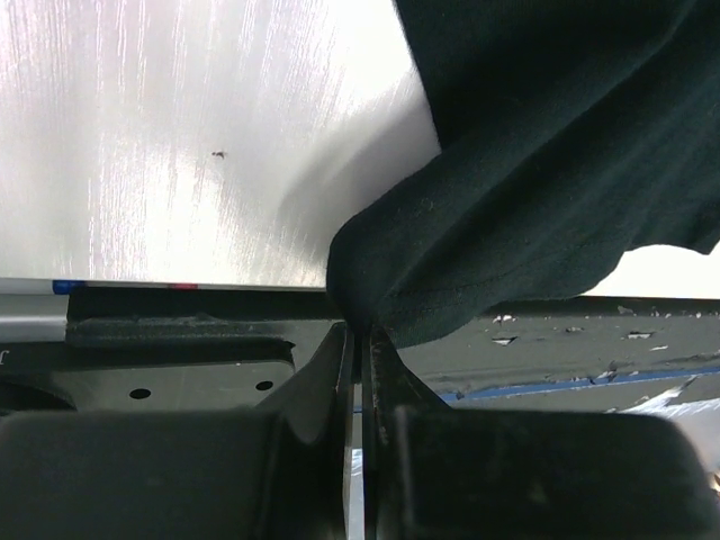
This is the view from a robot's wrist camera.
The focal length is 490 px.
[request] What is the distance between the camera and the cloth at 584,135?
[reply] 135 mm
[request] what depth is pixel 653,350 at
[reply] 280 mm
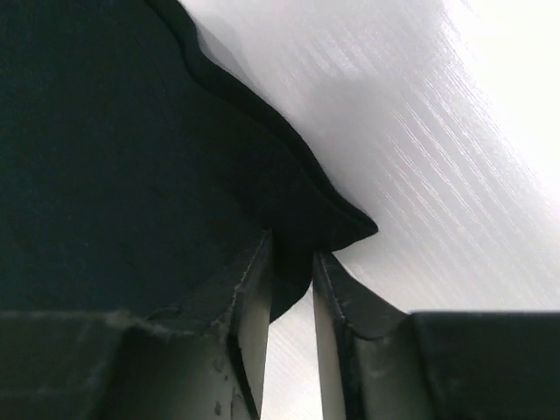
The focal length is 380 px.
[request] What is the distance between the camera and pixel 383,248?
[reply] 143 mm
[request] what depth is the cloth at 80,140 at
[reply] 159 mm
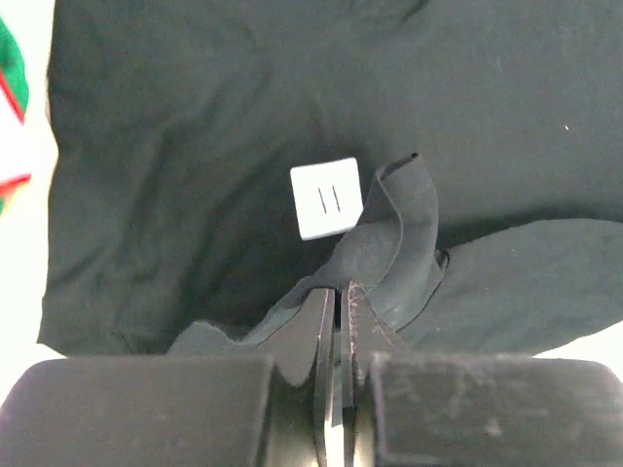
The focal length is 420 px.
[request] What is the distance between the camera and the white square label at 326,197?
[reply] 303 mm
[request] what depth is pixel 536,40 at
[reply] 329 mm
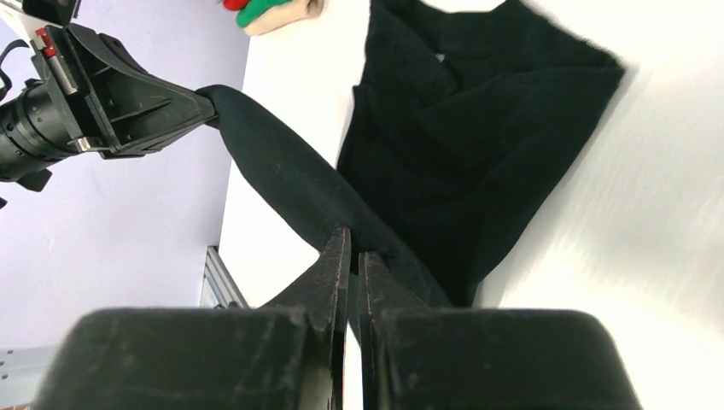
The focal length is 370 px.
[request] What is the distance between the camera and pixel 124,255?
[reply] 755 mm
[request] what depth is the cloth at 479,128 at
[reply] 260 mm
